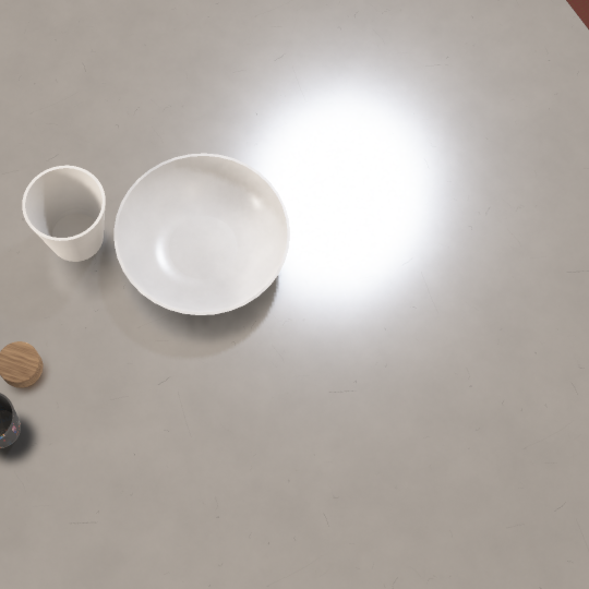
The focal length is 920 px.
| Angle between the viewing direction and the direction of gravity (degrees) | 20 |
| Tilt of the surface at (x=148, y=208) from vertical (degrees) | 50 |
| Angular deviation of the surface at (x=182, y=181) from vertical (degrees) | 46 |
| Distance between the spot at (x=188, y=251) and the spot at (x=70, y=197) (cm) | 13 |
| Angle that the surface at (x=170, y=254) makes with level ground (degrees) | 1 |
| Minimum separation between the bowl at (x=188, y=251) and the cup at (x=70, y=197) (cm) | 1 |
